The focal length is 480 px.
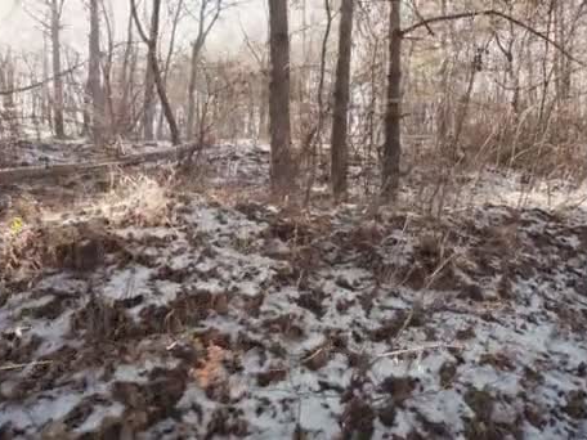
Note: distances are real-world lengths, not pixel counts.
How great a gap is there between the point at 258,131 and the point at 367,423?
290 inches

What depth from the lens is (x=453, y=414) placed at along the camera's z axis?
2.07 m

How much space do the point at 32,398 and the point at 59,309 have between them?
501mm

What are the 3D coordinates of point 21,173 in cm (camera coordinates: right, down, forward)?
(-212, -37, 382)

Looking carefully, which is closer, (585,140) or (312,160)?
(312,160)

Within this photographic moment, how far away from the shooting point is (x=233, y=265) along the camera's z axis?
9.09 feet

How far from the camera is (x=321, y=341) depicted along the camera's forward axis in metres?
2.37

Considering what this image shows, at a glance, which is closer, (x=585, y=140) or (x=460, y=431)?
(x=460, y=431)

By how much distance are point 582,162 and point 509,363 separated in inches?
140

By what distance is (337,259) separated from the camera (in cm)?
302

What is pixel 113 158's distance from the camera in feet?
14.9

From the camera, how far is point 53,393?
2.00 m

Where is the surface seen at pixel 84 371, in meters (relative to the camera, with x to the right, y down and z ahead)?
(-0.89, 0.64, 2.07)

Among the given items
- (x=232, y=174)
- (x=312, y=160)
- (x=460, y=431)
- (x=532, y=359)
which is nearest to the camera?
(x=460, y=431)

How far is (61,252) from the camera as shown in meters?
2.66

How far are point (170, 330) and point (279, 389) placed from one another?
0.60 m

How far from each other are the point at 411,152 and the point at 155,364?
3408 millimetres

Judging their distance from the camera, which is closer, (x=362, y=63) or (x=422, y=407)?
(x=422, y=407)

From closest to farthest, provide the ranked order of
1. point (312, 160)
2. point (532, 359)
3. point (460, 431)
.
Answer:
point (460, 431), point (532, 359), point (312, 160)

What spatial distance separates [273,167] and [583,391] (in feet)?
9.44

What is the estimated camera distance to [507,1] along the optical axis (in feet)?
13.4

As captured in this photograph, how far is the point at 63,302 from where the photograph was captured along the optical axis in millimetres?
2411

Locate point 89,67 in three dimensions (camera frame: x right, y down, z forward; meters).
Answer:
(-4.92, -3.68, 11.79)
